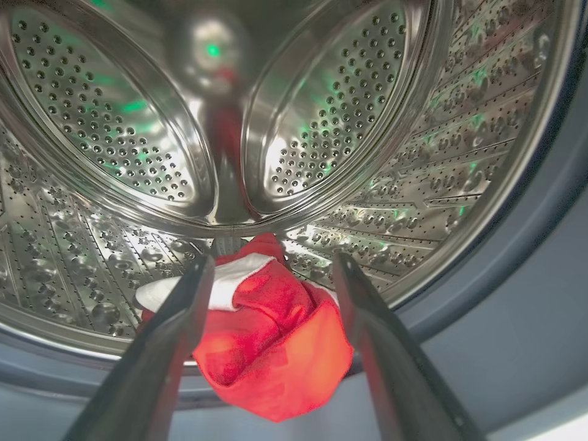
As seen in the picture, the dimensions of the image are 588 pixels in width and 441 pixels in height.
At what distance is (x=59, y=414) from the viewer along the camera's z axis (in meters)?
0.163

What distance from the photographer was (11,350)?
0.167m

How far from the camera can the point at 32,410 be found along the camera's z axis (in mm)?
155

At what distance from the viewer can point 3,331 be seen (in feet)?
0.554

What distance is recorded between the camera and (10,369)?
160 mm

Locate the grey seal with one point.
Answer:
[554, 202]

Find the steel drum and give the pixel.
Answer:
[64, 154]

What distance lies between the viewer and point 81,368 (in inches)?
7.37

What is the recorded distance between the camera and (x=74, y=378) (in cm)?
18.2
